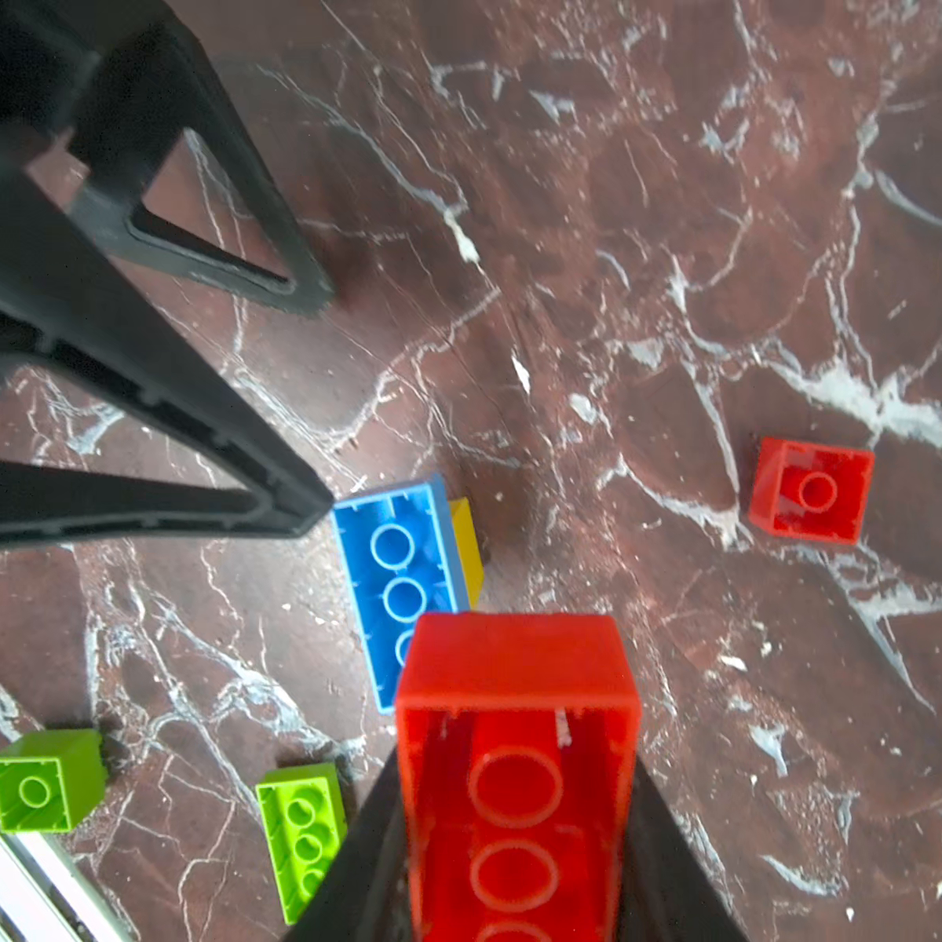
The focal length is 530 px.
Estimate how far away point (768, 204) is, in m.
0.199
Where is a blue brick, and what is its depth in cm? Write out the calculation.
Position in the image: (394, 571)
Opposite edges: (355, 608), (467, 581)
Apparent span = sqrt((467 - 355)**2 + (608 - 581)**2) = 115 px
True span ~ 3.5 cm
Distance = focal length * true span / apparent span = 530 * 3.5 / 115 = 16.1 cm
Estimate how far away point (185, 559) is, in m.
0.229
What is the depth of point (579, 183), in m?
0.201
